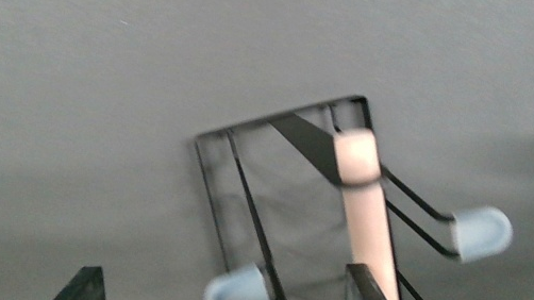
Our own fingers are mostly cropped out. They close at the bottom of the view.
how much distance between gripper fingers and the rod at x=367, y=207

2.6in

